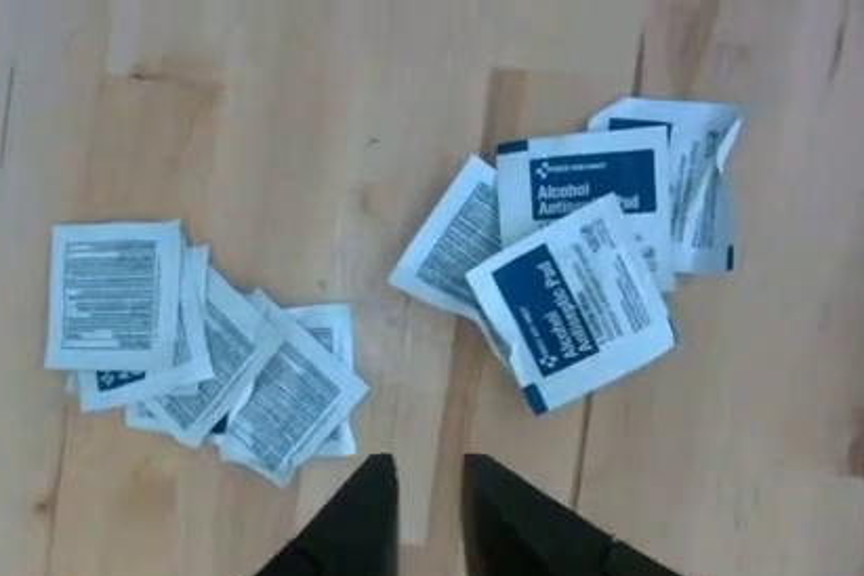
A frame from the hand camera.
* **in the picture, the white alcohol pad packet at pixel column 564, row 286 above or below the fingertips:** above
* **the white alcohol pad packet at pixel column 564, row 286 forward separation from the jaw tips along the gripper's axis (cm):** 10.8
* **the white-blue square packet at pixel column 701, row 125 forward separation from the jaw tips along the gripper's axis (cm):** 12.2
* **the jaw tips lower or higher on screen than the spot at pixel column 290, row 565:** higher
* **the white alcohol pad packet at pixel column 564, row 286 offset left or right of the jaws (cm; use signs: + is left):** -4.6
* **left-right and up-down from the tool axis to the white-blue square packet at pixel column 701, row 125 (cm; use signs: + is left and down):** (-8.7, -5.5)
